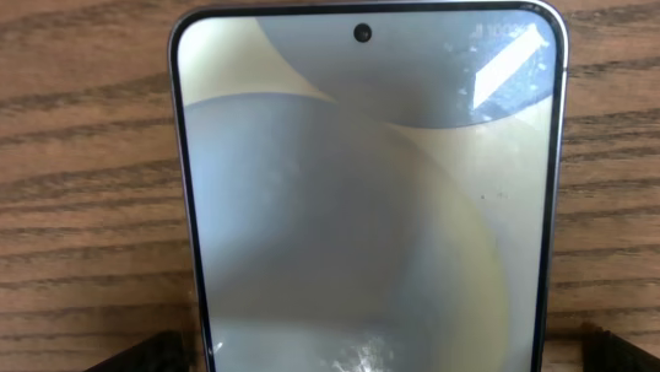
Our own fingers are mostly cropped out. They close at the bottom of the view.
(1) Quick one: fingertip distance to the phone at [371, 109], in millimeters? Tell me briefly.
Solution: Estimated at 57 mm.
